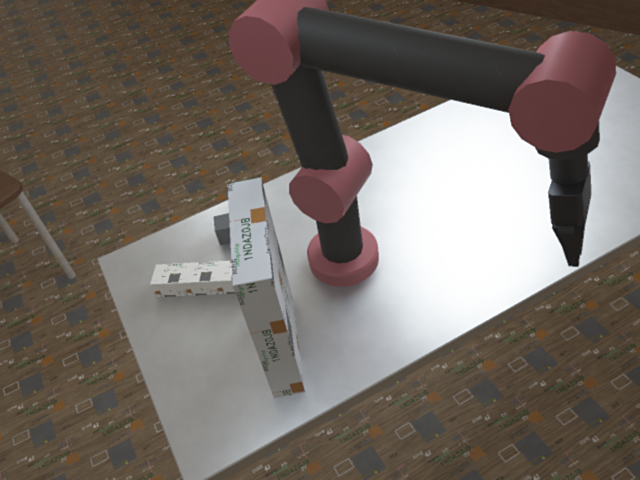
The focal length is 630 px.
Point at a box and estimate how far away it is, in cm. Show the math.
Location: (192, 279)
Edges: (191, 263), (192, 295)
Size in pixels = √((192 − 191)² + (295 − 263)²) = 32 px
True size ≈ 5.8 cm
Depth = focal length × true size ÷ size in pixels = 630 × 5.8 ÷ 32 = 114.2 cm
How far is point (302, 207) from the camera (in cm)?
100.1
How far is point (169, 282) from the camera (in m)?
1.113
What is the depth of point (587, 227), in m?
1.122
